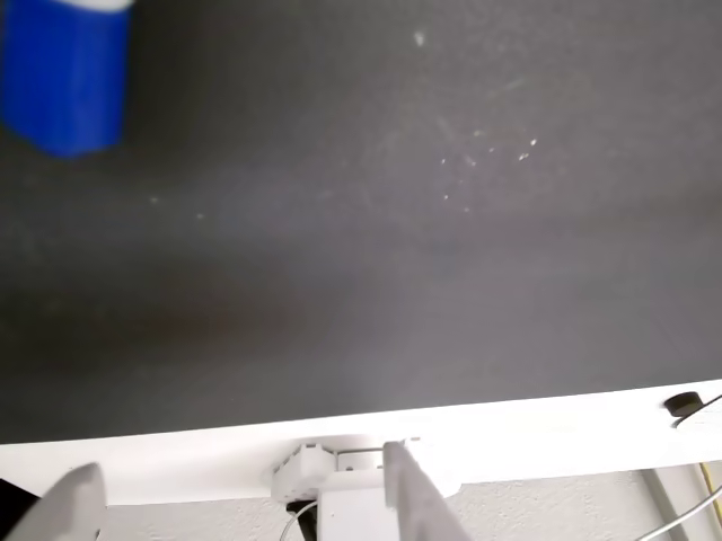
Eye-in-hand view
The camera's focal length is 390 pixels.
- How much distance separates the camera from point [674, 445] in cm? A rough figure will do.
- ~26 centimetres
- Give me the direct distance from point [363, 441] to point [406, 115]. I need it in cm. A rough figure will do.
- ~18 centimetres
- Depth-wise, point [406, 115] or point [363, 441]: which comes first?
- Point [406, 115]
- How far away does point [432, 54] sit from the point where this was shot in cm? A rough figure will do.
- ~7 centimetres
- What distance separates point [674, 445] from point [432, 54] in cm? A rough figure will do.
- ~31 centimetres
- In this picture, how far from the camera is point [204, 152] in cm? A rough figure will do.
- ~8 centimetres
- how far apart point [204, 152] and point [363, 440]
I need it in cm. A rough figure will do.
- ~18 centimetres
- Find the distance between point [363, 440] and the camera. I need it in cm. A rough figure will do.
- ~22 centimetres
